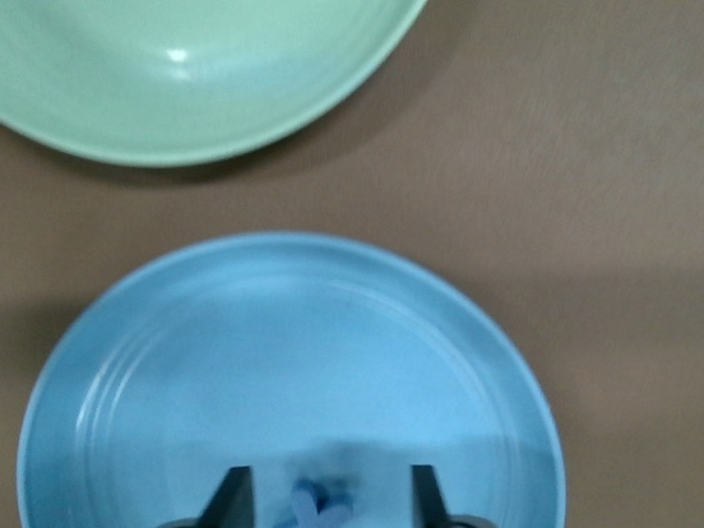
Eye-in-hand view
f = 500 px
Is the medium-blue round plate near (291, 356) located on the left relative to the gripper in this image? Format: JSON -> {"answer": true}
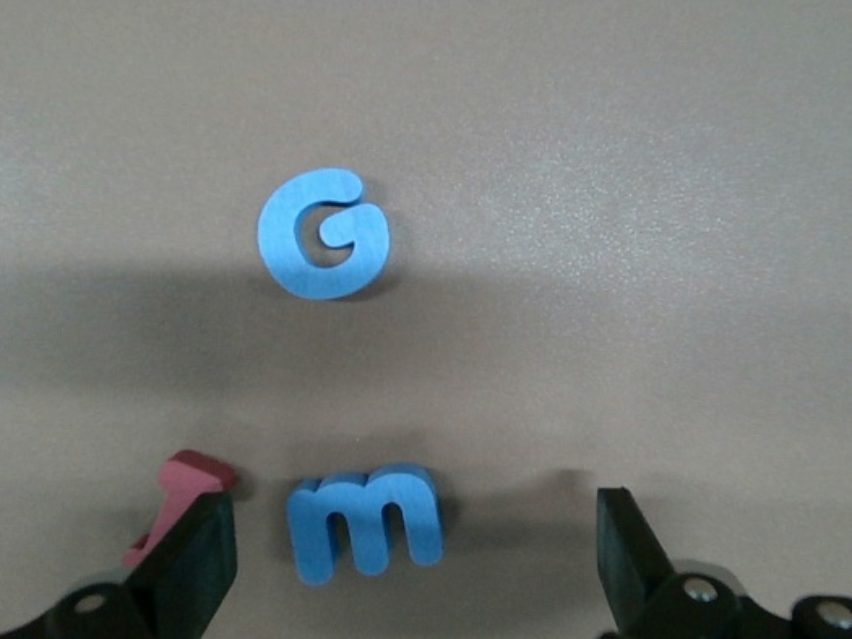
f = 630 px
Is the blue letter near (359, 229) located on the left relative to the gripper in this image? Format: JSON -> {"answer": true}
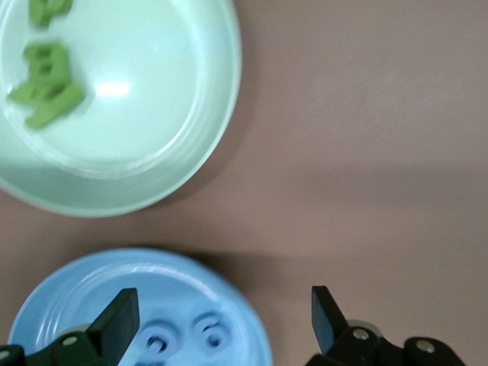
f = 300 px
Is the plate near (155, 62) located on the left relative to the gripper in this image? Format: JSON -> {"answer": true}
